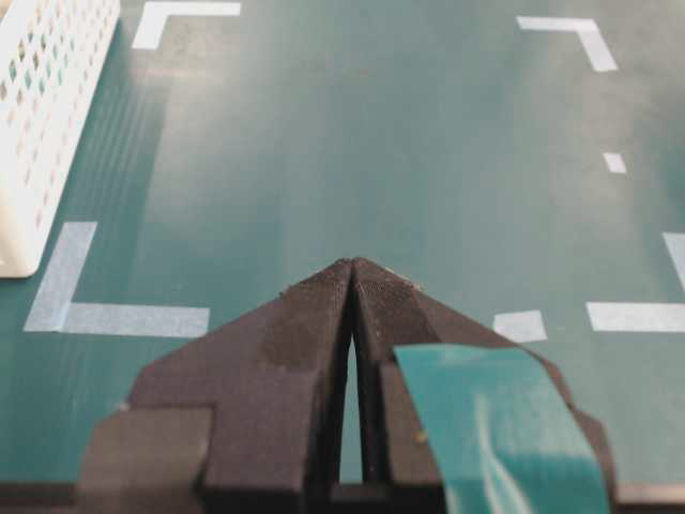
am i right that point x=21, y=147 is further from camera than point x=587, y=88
no

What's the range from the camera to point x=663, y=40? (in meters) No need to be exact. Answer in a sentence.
The distance from the camera to point x=663, y=40 is 0.53 m.

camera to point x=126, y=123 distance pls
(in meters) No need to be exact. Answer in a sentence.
The scene depth at point x=126, y=123 is 0.43 m.

